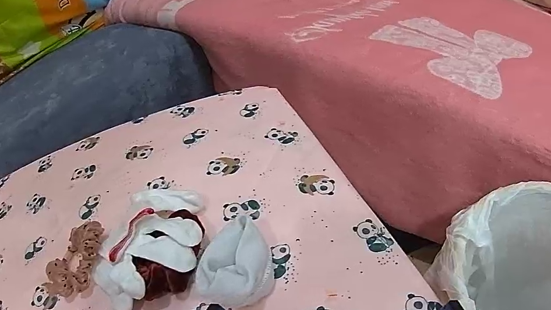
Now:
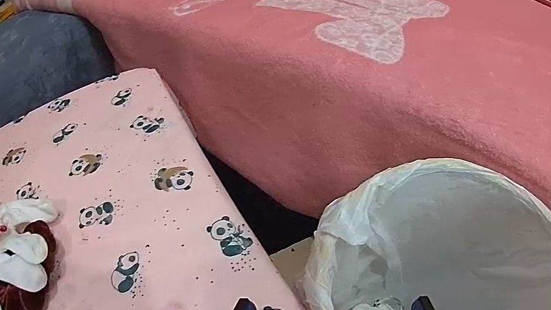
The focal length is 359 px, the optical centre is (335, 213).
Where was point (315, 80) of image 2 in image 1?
[430, 110]
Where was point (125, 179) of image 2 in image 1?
[268, 181]
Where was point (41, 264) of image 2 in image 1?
[192, 248]
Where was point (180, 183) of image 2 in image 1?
[324, 189]
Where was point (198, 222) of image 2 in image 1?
[344, 222]
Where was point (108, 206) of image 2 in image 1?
[253, 203]
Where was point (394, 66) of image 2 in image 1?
[496, 101]
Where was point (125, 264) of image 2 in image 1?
[276, 254]
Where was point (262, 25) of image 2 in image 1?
[380, 57]
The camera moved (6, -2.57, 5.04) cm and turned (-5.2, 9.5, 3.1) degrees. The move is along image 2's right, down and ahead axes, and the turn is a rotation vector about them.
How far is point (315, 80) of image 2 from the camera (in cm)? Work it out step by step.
In image 1: (430, 110)
Lens distortion: too large to triangulate
Depth by eye ≈ 35.8 cm
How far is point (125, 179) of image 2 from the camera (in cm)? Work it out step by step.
In image 1: (268, 181)
Lens distortion: too large to triangulate
Depth by eye ≈ 27.1 cm
